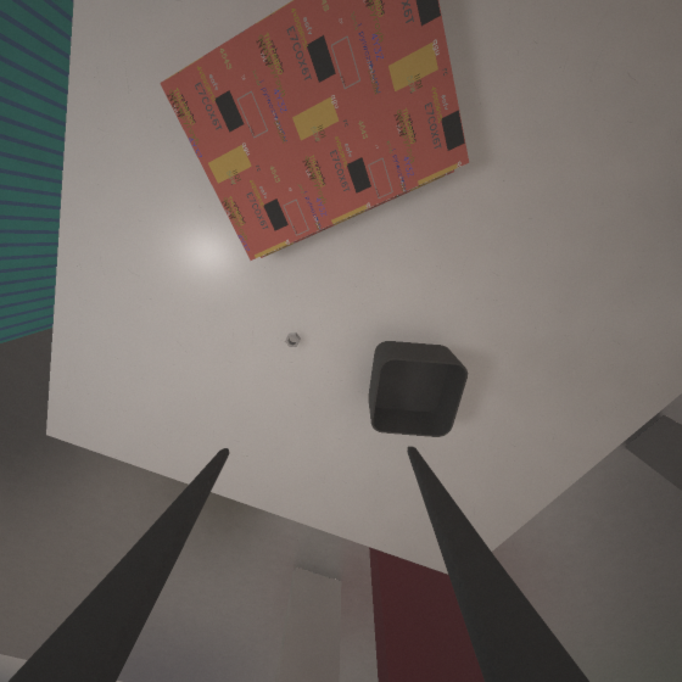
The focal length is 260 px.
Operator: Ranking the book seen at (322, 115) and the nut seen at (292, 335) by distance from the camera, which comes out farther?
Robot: nut
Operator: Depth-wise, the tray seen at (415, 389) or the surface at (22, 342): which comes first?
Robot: tray seen at (415, 389)
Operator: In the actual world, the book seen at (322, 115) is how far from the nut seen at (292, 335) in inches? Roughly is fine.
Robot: 8
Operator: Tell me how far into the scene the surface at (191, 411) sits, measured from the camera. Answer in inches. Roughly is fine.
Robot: 15
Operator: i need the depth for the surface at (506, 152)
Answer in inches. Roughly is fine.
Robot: 10
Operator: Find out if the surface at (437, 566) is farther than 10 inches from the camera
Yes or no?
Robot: yes
